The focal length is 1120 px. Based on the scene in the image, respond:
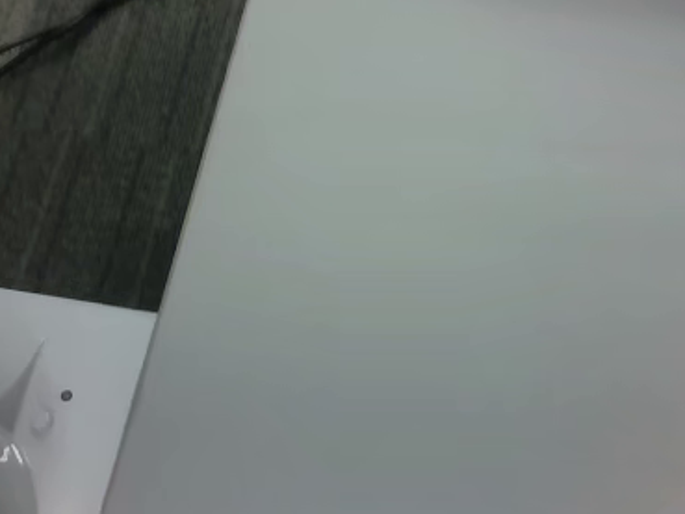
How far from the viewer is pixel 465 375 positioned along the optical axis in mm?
226

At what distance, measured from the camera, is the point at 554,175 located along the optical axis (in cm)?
24.2

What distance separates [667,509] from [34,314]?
652mm

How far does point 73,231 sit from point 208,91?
19.8cm

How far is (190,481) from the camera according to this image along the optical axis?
22.2cm

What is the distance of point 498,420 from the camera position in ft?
0.727

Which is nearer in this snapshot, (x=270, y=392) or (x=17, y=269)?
(x=270, y=392)

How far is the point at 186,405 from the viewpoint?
22.8 centimetres

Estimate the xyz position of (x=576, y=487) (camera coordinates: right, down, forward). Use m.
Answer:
(0.044, 0.044, 0.215)

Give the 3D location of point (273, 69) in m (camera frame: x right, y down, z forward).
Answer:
(-0.016, -0.043, 0.258)

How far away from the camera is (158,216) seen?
1.112 m

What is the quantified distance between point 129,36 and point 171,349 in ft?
3.326

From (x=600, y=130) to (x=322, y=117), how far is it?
62mm

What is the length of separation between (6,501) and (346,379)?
538mm

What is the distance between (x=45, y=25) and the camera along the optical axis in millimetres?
1212

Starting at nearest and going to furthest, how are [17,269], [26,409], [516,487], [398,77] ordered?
1. [516,487]
2. [398,77]
3. [26,409]
4. [17,269]

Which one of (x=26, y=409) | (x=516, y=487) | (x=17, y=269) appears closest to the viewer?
(x=516, y=487)

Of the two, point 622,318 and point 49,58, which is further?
point 49,58

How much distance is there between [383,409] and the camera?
22.4 centimetres

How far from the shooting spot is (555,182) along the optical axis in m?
0.241

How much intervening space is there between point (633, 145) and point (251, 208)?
0.084 m

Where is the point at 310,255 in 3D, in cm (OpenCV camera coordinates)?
(-0.7, 0.0, 23.9)

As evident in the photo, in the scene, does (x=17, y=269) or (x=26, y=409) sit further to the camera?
(x=17, y=269)
